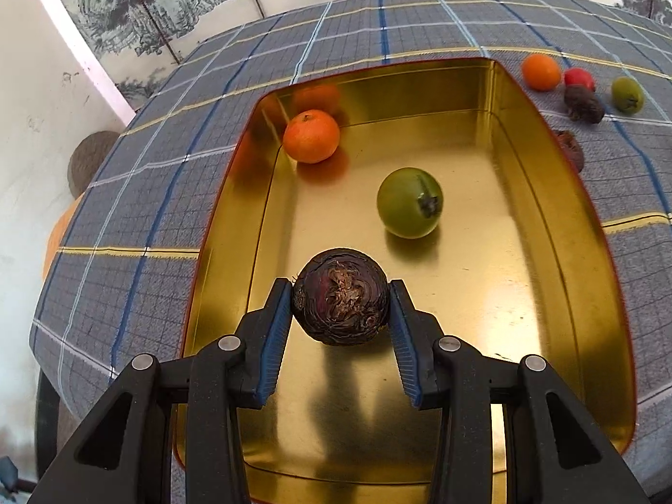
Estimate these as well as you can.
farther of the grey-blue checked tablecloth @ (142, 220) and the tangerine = grey-blue checked tablecloth
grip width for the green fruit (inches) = 1.3
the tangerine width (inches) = 1.6
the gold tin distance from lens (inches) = 4.2
